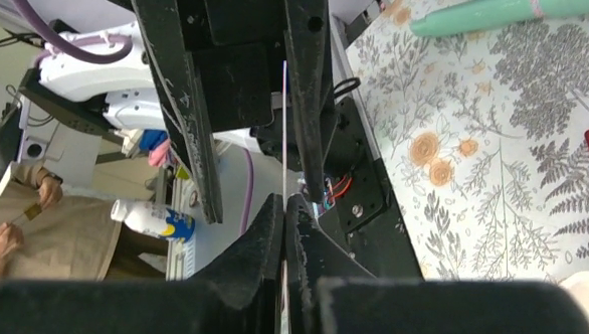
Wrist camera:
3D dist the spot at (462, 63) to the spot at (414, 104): 7.2 centimetres.
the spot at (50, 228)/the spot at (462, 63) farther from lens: The spot at (50, 228).
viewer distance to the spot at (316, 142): 18.8 centimetres.
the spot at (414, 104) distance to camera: 53.0 centimetres.
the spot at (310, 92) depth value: 19.0 centimetres.
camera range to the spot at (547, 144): 38.7 centimetres.
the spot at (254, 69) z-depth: 22.3 centimetres.
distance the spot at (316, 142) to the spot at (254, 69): 6.1 centimetres.
